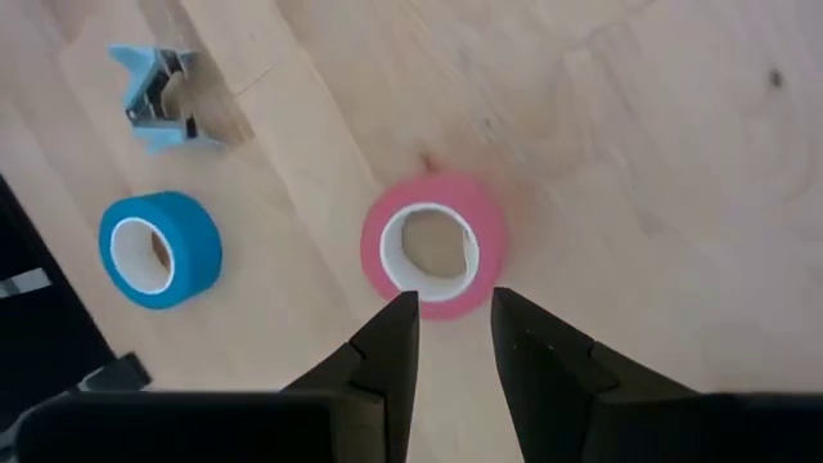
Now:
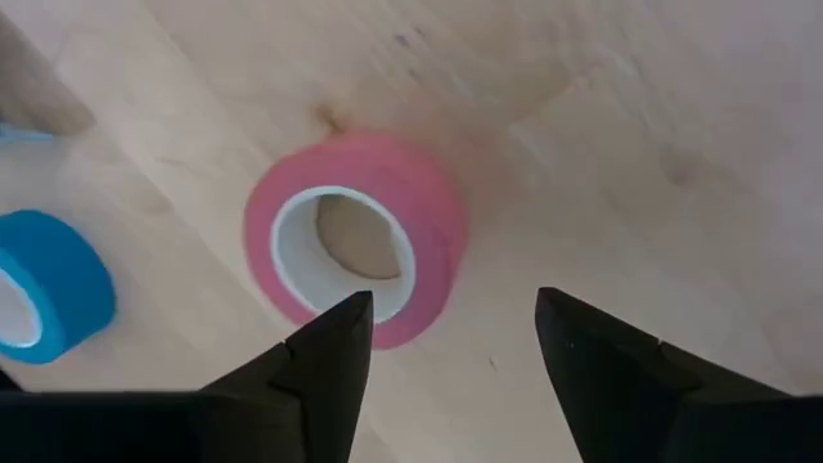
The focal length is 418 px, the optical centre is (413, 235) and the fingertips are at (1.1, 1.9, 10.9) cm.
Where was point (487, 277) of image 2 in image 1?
[517, 283]
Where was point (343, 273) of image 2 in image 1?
[415, 269]
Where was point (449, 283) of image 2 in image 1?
[495, 280]
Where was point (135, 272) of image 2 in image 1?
[246, 249]
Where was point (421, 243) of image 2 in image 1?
[484, 248]
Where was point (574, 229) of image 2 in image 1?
[579, 257]
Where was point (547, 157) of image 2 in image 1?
[567, 208]
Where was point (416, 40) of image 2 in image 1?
[496, 123]
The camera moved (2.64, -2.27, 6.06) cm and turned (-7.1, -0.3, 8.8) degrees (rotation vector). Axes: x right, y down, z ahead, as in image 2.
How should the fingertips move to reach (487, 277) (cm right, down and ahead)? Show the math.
In image 1: (517, 283)
Lens distortion: small
With the camera's turn undone = (517, 283) rotated by (7.1, 0.3, -8.8) degrees = (521, 215)
Shift in y = 215 - 277 = -62 px
Pixels from centre = 215 - 235 = -20 px
Depth = (focal length · move down - pixels from centre · move ahead) / shift = (418 · (-2.27) - (-20) · 6.06) / (-62) = (-948.86 - (-121.2)) / (-62) = -827.66 / (-62) = 13.3 cm
Right of the camera = (x - centre x) · depth / focal length = (487 - 413) · 13.3 / 418 = 2.4 cm
Down from the camera = (y - centre y) · depth / focal length = (277 - 235) · 13.3 / 418 = 1.3 cm
From the fingertips = (right, down, depth) - fingertips = (2.4, 1.3, 13.3) - (1.1, 1.9, 10.9) = (1.3, -0.6, 2.4) cm
Between the fingers? no
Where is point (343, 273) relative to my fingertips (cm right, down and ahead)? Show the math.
In image 1: (415, 269)
Lens distortion: small
With the camera's turn undone = (415, 269) rotated by (7.1, 0.3, -8.8) degrees = (418, 216)
Shift in x = 418 - 343 = 75 px
Pixels from centre = 418 - 413 = 5 px
Depth = (focal length · move right - pixels from centre · move ahead) / shift = (418 · 2.64 - 5 · 6.06) / 75 = (1103.52 - 30.3) / 75 = 1073.22 / 75 = 14.3 cm
Right of the camera = (x - centre x) · depth / focal length = (343 - 413) · 14.3 / 418 = -2.4 cm
Down from the camera = (y - centre y) · depth / focal length = (273 - 235) · 14.3 / 418 = 1.3 cm
From the fingertips = (right, down, depth) - fingertips = (-2.4, 1.3, 14.3) - (1.1, 1.9, 10.9) = (-3.5, -0.6, 3.4) cm
Between the fingers? no
